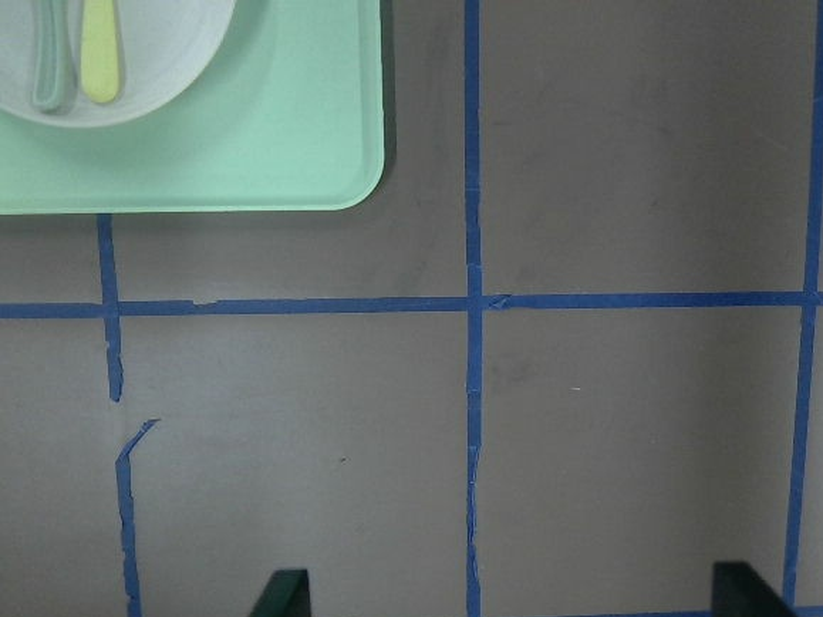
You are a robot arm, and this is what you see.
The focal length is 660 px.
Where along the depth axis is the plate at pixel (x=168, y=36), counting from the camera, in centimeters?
41.3
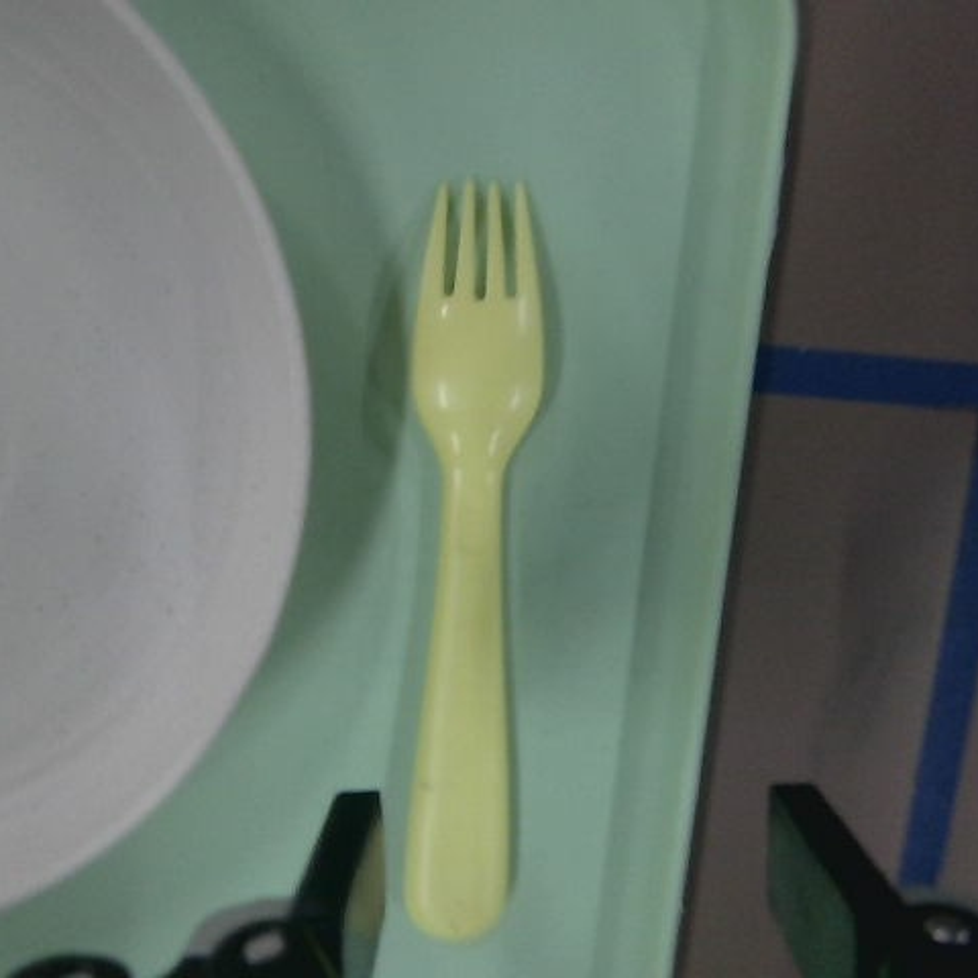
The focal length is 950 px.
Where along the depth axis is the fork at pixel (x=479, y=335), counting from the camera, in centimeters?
18.6
